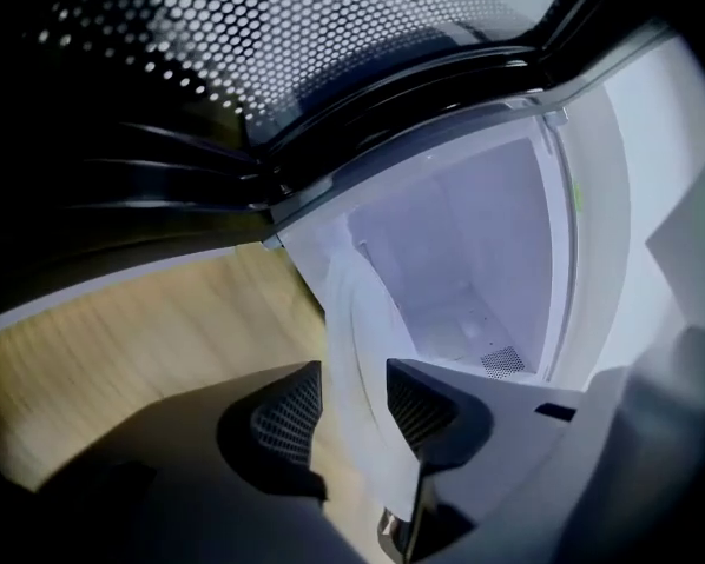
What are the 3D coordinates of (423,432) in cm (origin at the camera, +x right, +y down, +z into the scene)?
(3.1, 6.7, 6.2)

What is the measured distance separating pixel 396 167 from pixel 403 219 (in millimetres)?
287

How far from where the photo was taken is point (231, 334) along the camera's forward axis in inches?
3.79

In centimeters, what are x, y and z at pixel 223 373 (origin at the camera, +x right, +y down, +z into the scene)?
(-7.3, 5.3, 8.2)

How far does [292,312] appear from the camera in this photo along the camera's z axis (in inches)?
5.88

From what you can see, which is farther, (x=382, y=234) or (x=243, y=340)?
(x=382, y=234)

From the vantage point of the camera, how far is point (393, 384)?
0.094m

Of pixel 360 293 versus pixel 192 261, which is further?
pixel 360 293

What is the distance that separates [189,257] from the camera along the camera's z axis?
0.085 metres

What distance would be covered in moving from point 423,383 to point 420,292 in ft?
1.280

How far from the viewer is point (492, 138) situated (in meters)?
0.079

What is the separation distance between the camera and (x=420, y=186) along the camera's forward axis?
0.321 m

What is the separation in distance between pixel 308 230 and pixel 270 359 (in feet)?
0.322

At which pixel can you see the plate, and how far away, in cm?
[356, 318], 18.8 cm

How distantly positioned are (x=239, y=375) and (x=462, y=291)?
1.451 feet

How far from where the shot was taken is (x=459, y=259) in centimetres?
37.1

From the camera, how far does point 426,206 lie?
338 millimetres

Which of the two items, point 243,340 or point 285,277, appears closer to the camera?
point 243,340
